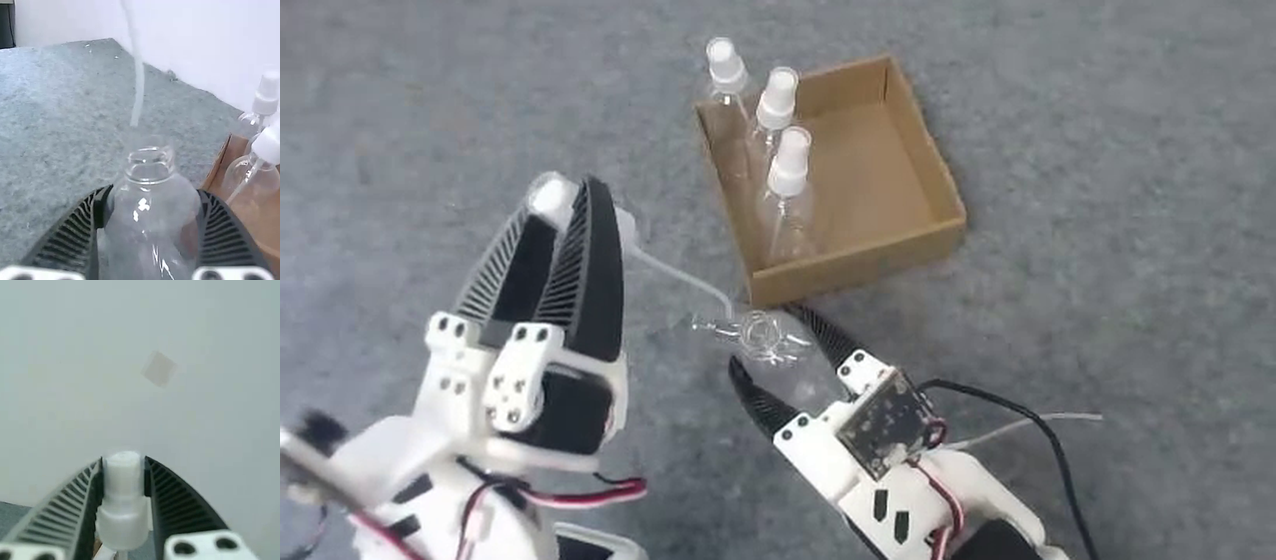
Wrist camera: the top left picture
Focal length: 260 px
estimated 3D distance, pixel [210, 92] to pixel [25, 64] (cm):
34.1
camera-to-pixel [201, 17] distance (cm):
48.7
pixel [114, 117] or pixel [210, 92] farther away:
pixel [210, 92]
straight-line distance pixel [26, 56] to pixel [5, 124] (cm):
20.9
pixel [26, 56] depth (cm):
48.6
